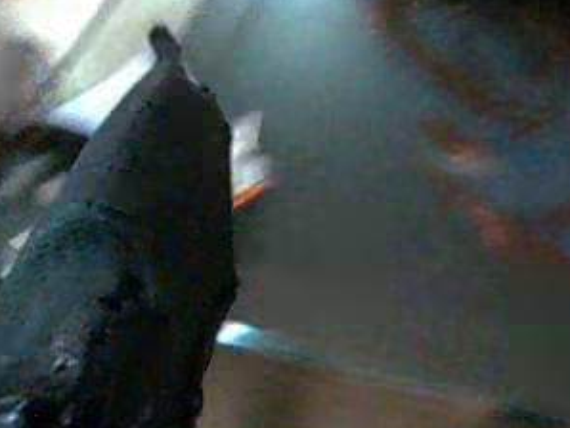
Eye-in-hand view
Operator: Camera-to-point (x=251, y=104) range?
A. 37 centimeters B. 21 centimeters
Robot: A
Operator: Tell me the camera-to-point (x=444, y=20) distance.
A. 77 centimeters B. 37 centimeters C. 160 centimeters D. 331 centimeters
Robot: B
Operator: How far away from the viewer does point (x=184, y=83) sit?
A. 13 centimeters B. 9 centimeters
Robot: B
